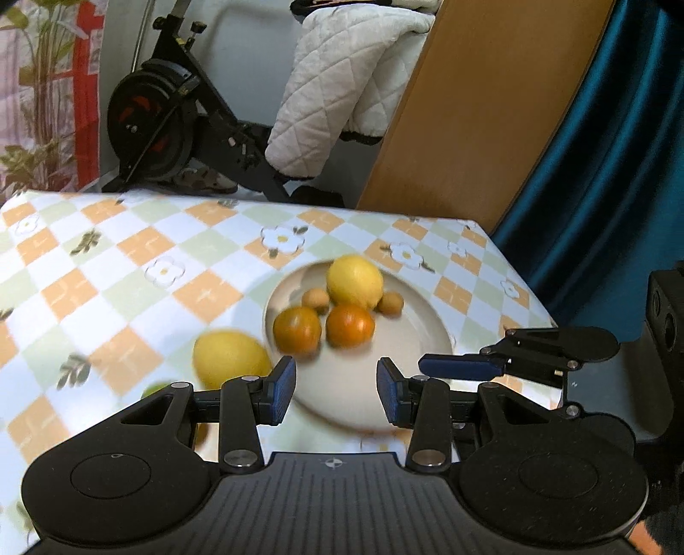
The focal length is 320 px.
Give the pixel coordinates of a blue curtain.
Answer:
(599,171)

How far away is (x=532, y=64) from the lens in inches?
15.69

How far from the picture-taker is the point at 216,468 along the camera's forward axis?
0.057 meters

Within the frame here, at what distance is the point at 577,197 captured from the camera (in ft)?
1.582

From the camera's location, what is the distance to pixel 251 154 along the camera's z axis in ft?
3.058

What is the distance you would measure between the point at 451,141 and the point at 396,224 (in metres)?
0.227

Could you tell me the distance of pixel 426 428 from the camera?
2.87 inches

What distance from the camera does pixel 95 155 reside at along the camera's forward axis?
29.67 inches

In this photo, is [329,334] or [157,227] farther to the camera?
[157,227]

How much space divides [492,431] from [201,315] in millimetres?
278

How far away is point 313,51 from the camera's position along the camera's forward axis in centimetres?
61.0

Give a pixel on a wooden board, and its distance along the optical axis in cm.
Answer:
[471,110], 49.9 cm

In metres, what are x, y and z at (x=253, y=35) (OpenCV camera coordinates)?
(-0.312, -0.981, 0.919)

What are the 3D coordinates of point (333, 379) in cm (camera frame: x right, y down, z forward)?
(-0.1, 8.1, 28.0)

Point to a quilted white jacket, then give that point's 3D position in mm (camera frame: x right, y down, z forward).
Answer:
(337,86), at (7, -458, 619)

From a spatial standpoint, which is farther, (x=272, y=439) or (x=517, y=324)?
(x=517, y=324)

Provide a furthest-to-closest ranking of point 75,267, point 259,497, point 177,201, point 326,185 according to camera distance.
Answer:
1. point 326,185
2. point 177,201
3. point 75,267
4. point 259,497

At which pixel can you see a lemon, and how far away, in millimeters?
(355, 279), 310 millimeters

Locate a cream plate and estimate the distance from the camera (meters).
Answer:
(434,323), 0.344 meters

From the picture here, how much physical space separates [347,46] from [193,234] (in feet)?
1.818

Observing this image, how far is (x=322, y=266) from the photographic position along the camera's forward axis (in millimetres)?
349

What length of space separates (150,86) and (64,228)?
87.0 centimetres

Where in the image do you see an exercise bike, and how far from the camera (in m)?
[172, 115], 0.887 m
